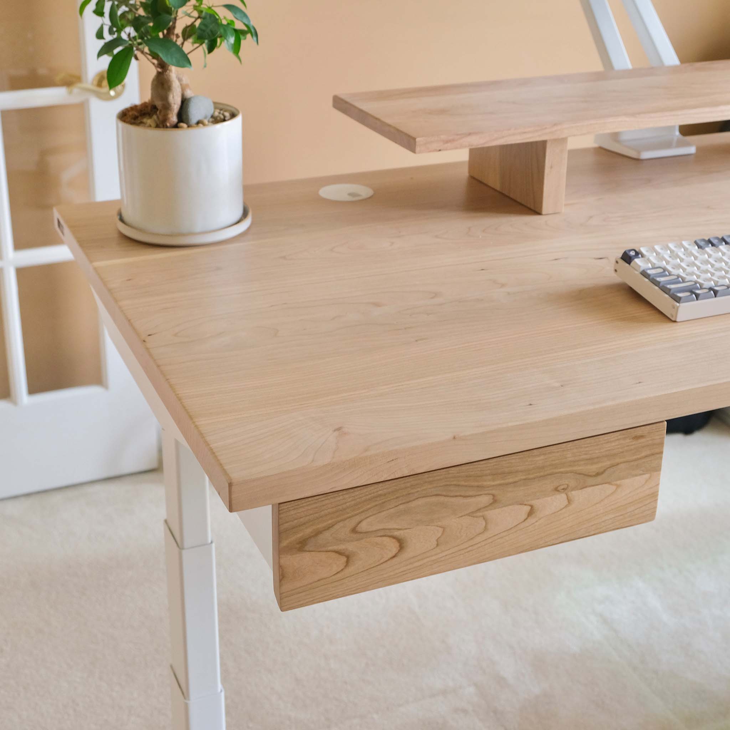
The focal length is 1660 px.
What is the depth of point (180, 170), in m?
2.068
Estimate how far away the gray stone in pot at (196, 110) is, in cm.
205.9
